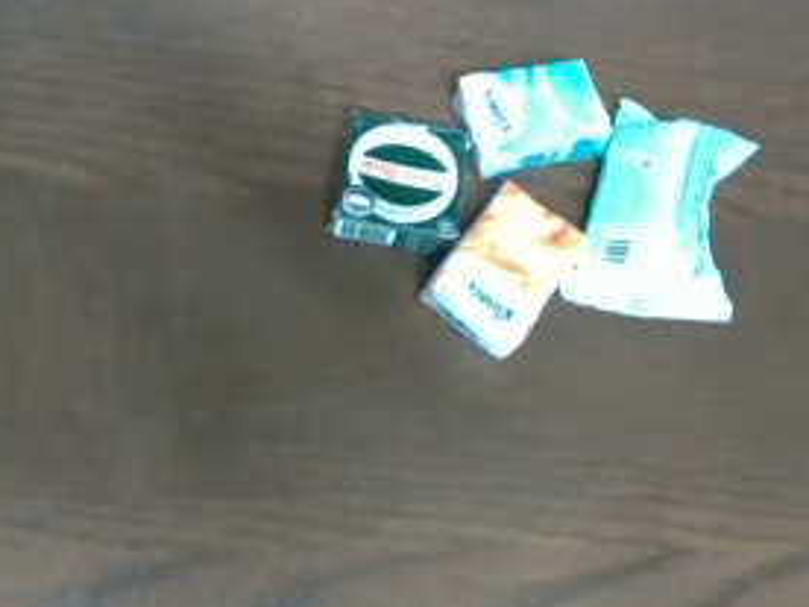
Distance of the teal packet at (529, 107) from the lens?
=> 49.6cm
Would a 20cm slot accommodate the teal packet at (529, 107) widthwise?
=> Yep
